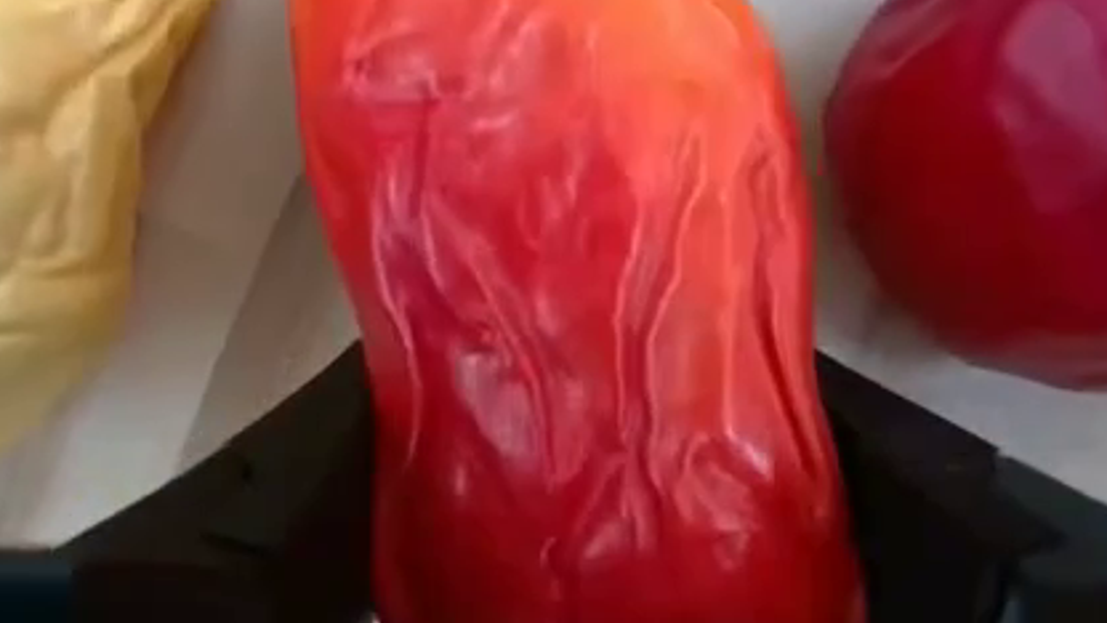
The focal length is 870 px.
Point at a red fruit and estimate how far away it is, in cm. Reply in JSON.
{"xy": [546, 126], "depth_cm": 7.9}
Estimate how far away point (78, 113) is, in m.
0.098
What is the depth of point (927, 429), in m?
0.080
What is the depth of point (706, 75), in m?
0.081
